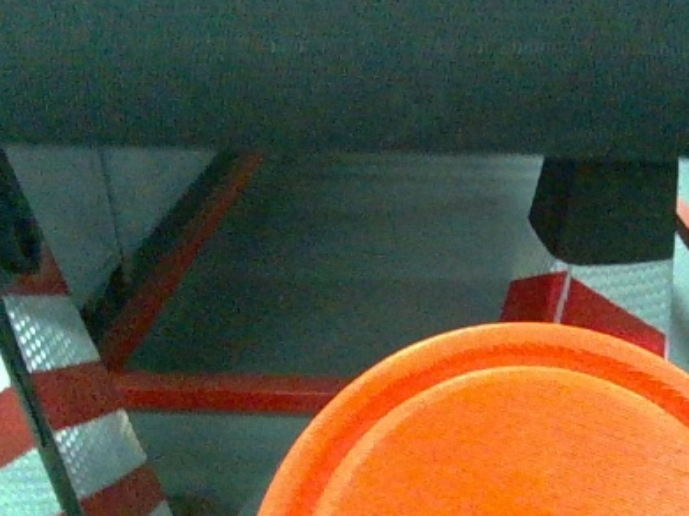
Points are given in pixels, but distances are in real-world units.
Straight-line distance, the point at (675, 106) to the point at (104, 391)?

About 62.5 centimetres

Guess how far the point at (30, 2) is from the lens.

About 21.0 centimetres

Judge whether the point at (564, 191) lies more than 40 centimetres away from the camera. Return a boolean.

True

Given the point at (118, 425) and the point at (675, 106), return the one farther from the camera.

The point at (118, 425)

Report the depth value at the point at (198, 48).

About 21.2 centimetres

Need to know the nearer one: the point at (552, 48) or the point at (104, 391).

The point at (552, 48)

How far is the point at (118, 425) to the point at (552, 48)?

About 64.7 centimetres

